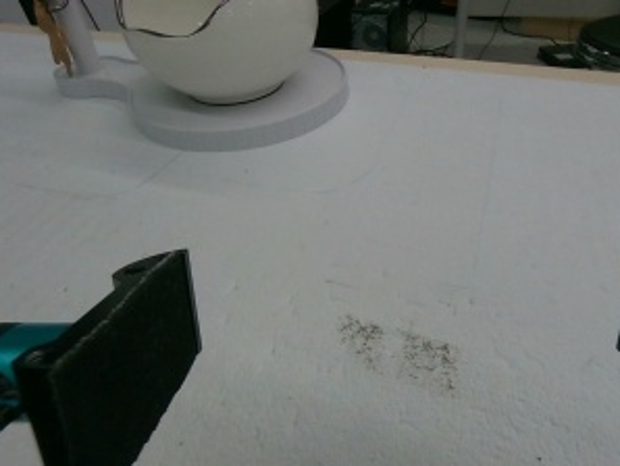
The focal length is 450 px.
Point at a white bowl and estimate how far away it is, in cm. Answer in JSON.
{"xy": [221, 46], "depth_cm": 27.3}
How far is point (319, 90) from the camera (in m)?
0.337
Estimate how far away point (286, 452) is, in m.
0.155
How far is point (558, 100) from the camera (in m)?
0.342
